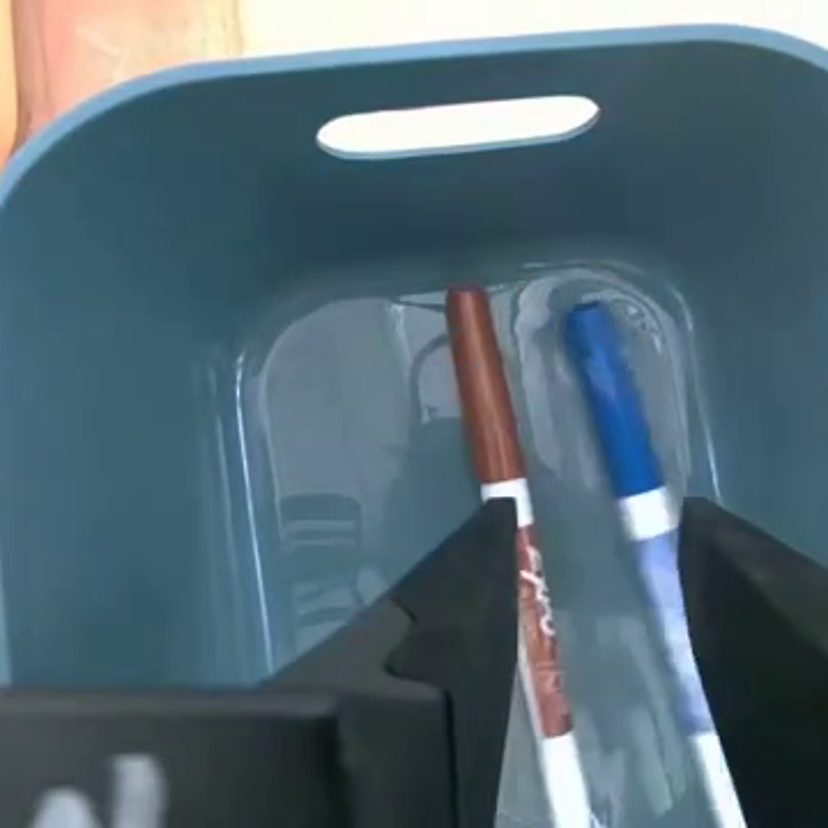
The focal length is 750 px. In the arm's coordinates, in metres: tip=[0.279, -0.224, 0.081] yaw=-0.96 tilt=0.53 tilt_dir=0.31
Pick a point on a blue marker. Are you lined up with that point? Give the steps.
Blue marker: pixel (603, 415)
Going straight down, the gripper lands at: (510, 528)
Gap right in the image ~ 0.020 m
Gap up in the image ~ 0.025 m
Image right, in the arm's axes = (cos(yaw), sin(yaw)) = (cos(-0.96), sin(-0.96)) = (0.574, -0.819)
Image up, in the arm's axes = (-sin(yaw), cos(yaw)) = (0.819, 0.574)
Move = gap right * image right + gap up * image up = 0.020 * (0.574, -0.819) + 0.025 * (0.819, 0.574) = (0.032, -0.002) m
Goal = tip + move = (0.279, -0.224) + (0.032, -0.002) = (0.311, -0.226) m
Distance to move = sqrt(0.032**2 + (-0.002)**2) = 0.032 m
Lined up (within 0.02 m)? 0.032 >= 0.02, so no
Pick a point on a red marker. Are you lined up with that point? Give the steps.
Red marker: pixel (488, 415)
Going straight down, the gripper lands at: (510, 528)
Gap right in the image ~ -0.007 m
Gap up in the image ~ 0.025 m
Image right, in the arm's axes = (cos(yaw), sin(yaw)) = (cos(-0.96), sin(-0.96)) = (0.574, -0.819)
Image up, in the arm's axes = (-sin(yaw), cos(yaw)) = (0.819, 0.574)
Move = gap right * image right + gap up * image up = -0.007 * (0.574, -0.819) + 0.025 * (0.819, 0.574) = (0.016, 0.020) m
Goal = tip + move = (0.279, -0.224) + (0.016, 0.020) = (0.295, -0.204) m
Distance to move = sqrt(0.016**2 + 0.020**2) = 0.026 m
Lined up (within 0.02 m)? 0.026 >= 0.02, so no
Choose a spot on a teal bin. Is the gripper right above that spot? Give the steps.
Teal bin: pixel (449, 67)
Going straight down, the gripper lands at: (510, 528)
Gap right in the image ~ -0.022 m
Gap up in the image ~ 0.064 m
Image right, in the arm's axes = (cos(yaw), sin(yaw)) = (cos(-0.96), sin(-0.96)) = (0.574, -0.819)
Image up, in the arm's axes = (-sin(yaw), cos(yaw)) = (0.819, 0.574)
Move = gap right * image right + gap up * image up = -0.022 * (0.574, -0.819) + 0.064 * (0.819, 0.574) = (0.040, 0.055) m
Goal = tip + move = (0.279, -0.224) + (0.040, 0.055) = (0.319, -0.169) m
Distance to move = sqrt(0.040**2 + 0.055**2) = 0.068 m
Lined up (within 0.02 m)? 0.068 >= 0.02, so no
